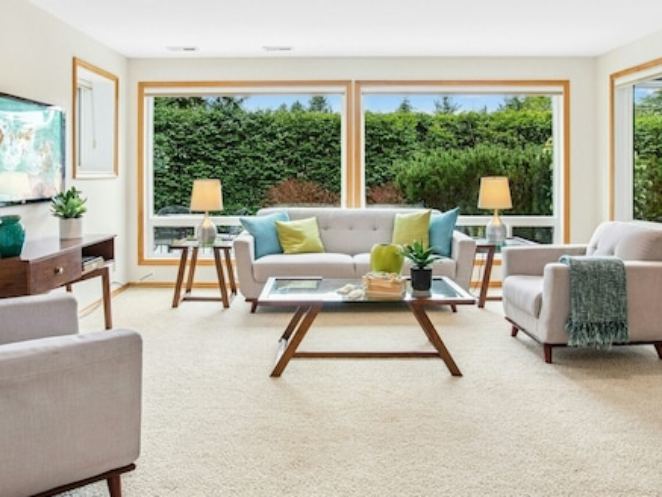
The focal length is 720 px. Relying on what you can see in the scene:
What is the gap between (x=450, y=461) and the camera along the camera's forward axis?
277 centimetres

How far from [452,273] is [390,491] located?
12.2 feet

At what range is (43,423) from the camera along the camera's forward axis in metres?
2.13

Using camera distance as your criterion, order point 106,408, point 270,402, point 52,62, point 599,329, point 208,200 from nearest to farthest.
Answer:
point 106,408 < point 270,402 < point 599,329 < point 52,62 < point 208,200

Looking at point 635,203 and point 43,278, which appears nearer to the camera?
point 43,278

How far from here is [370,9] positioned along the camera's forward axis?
5107mm

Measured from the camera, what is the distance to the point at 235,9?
5.05 m

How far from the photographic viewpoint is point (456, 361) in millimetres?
4321

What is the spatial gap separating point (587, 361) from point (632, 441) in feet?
4.49

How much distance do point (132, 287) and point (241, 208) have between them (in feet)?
4.51

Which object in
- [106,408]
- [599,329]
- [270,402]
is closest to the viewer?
[106,408]

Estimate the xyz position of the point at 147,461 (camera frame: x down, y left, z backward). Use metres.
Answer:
(0.83, 0.71, -2.76)

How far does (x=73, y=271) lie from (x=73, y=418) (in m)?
2.42

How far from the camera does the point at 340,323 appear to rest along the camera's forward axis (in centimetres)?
546

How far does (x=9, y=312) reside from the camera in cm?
268

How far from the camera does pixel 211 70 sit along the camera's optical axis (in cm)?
713

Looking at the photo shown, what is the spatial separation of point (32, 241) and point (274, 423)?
246 cm

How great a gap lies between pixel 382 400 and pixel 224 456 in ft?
3.22

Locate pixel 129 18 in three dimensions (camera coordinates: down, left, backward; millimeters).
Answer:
(-1719, 1510, -5329)

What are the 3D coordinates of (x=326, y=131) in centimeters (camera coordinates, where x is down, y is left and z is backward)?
(-121, 5, -738)

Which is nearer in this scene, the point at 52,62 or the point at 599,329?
the point at 599,329

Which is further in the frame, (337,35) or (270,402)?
(337,35)

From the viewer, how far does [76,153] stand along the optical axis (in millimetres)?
5846
